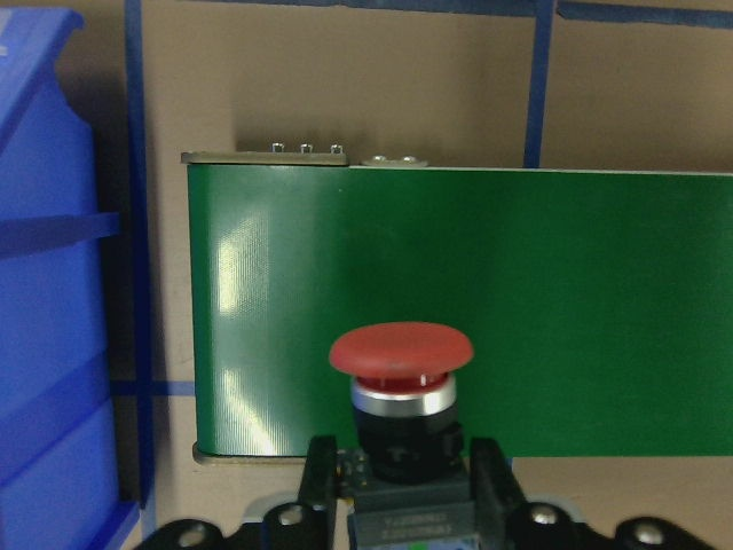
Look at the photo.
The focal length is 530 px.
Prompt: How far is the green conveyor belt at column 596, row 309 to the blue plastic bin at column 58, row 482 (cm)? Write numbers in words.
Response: Twenty-nine centimetres.

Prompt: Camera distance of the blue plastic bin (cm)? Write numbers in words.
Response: Twenty-eight centimetres.

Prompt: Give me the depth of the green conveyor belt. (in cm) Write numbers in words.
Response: Twenty-eight centimetres.

